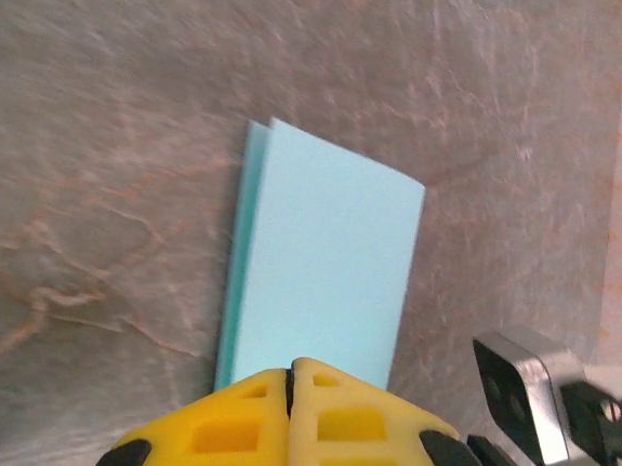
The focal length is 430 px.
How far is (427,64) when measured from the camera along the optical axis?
0.665 ft

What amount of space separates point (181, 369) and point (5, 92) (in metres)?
0.080

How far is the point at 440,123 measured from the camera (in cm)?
21.6

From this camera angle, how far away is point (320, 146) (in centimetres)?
15.2

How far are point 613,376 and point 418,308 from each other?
8.2 cm

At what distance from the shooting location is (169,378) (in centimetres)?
11.5

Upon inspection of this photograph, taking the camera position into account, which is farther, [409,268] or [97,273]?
[409,268]

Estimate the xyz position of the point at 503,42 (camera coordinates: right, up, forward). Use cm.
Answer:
(12.0, 11.9, 26.8)

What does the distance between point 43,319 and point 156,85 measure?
62mm

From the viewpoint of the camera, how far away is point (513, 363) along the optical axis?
16.0 centimetres

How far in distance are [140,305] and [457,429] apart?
0.225 metres

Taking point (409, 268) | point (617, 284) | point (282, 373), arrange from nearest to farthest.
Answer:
point (282, 373) → point (409, 268) → point (617, 284)

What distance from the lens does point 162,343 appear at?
0.113 meters

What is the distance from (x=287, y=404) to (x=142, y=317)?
0.054 metres

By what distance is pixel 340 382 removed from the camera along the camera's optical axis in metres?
0.081

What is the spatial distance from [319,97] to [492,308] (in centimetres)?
20.5

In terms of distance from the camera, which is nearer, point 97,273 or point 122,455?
point 122,455

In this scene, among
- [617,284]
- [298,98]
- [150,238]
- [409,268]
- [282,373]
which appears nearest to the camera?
[282,373]

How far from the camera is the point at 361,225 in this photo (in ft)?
0.565

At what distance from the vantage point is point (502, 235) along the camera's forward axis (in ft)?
0.949

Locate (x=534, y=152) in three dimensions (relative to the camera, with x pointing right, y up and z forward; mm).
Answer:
(170, 61, 328)

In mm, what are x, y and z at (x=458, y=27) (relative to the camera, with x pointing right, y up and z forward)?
(77, 108, 223)

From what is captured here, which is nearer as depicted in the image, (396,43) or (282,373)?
(282,373)
